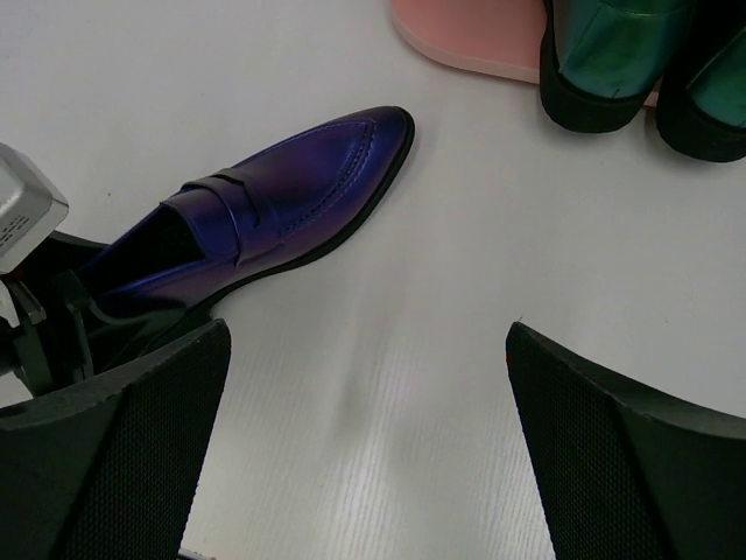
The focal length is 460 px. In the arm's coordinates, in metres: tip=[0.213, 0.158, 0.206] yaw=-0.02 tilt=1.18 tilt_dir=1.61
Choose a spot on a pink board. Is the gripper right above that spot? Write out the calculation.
Pink board: at (491, 37)
Going straight down, the gripper lands at: (404, 382)
Gap right in the image: about 0.077 m
Gap up in the image: about 0.278 m
Image right, in the arm's axes = (cos(yaw), sin(yaw)) = (cos(-0.02), sin(-0.02)) = (1.000, -0.020)
Image up, in the arm's axes = (-sin(yaw), cos(yaw)) = (0.020, 1.000)
Move = gap right * image right + gap up * image up = 0.077 * (1.000, -0.020) + 0.278 * (0.020, 1.000) = (0.083, 0.276) m
Target = tip + move = (0.213, 0.158) + (0.083, 0.276) = (0.296, 0.434) m
Length of the move = sqrt(0.083^2 + 0.276^2) = 0.288 m
Lined up (within 0.02 m)? 0.288 >= 0.02, so no
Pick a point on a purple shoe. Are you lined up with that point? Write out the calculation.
Purple shoe: at (268, 215)
Going straight down, the gripper lands at: (404, 382)
Gap right in the image: about -0.086 m
Gap up in the image: about 0.105 m
Image right, in the arm's axes = (cos(yaw), sin(yaw)) = (cos(-0.02), sin(-0.02)) = (1.000, -0.020)
Image up, in the arm's axes = (-sin(yaw), cos(yaw)) = (0.020, 1.000)
Move = gap right * image right + gap up * image up = -0.086 * (1.000, -0.020) + 0.105 * (0.020, 1.000) = (-0.084, 0.107) m
Target = tip + move = (0.213, 0.158) + (-0.084, 0.107) = (0.129, 0.265) m
Length of the move = sqrt((-0.084)^2 + 0.107^2) = 0.136 m
Lined up (within 0.02 m)? 0.136 >= 0.02, so no
